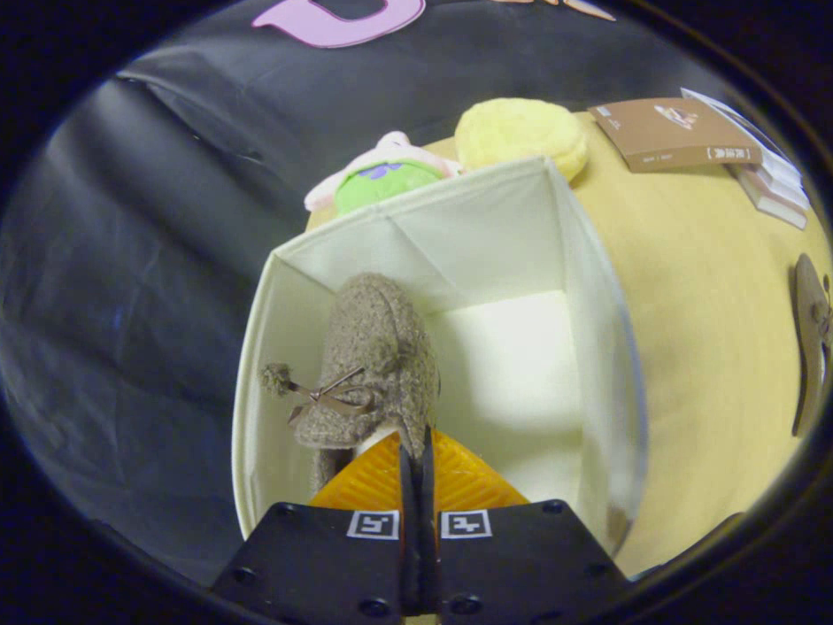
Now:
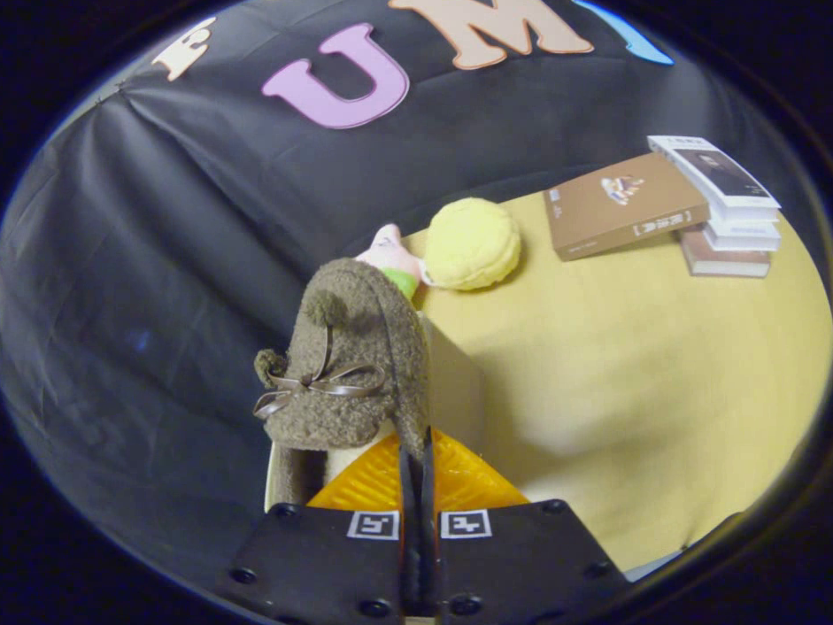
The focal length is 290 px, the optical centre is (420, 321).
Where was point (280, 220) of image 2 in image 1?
[251, 145]
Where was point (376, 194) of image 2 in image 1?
[377, 108]
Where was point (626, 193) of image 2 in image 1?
[686, 120]
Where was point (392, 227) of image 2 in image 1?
[400, 134]
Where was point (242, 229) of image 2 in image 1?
[205, 159]
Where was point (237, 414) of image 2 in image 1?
[205, 388]
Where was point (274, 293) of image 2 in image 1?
[237, 224]
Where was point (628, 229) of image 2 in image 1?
[702, 150]
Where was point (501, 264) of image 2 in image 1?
[573, 158]
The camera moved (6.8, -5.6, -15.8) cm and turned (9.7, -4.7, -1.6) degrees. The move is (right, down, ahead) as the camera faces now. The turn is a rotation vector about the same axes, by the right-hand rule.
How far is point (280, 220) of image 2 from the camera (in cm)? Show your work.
Match in image 1: (251, 145)
Lens distortion: too large to triangulate
Depth by eye ≈ 71.4 cm
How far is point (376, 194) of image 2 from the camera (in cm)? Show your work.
Match in image 1: (377, 108)
Lens distortion: too large to triangulate
Depth by eye ≈ 67.5 cm
